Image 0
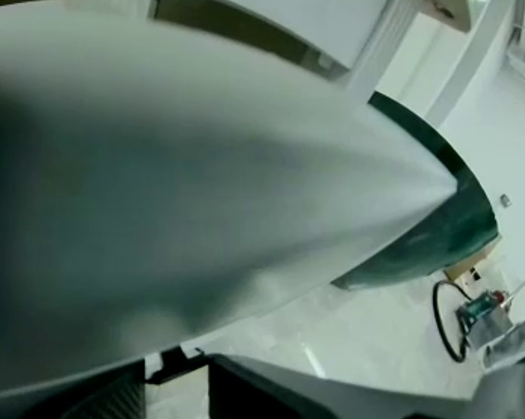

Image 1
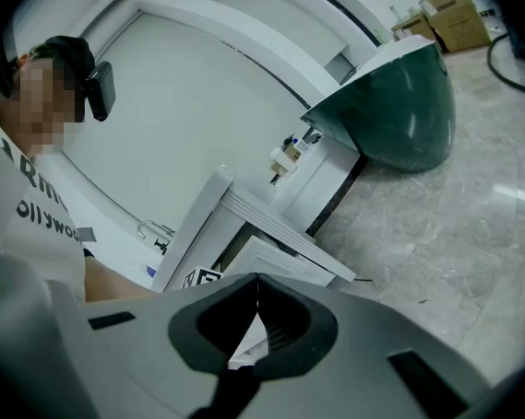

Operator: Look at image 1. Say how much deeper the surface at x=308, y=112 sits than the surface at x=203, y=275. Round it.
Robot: 0.13 metres.
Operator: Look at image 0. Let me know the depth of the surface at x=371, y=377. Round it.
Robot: 0.76 metres.
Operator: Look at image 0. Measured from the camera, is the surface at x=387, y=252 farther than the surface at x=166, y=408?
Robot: Yes.
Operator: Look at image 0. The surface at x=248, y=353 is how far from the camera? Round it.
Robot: 0.59 metres.
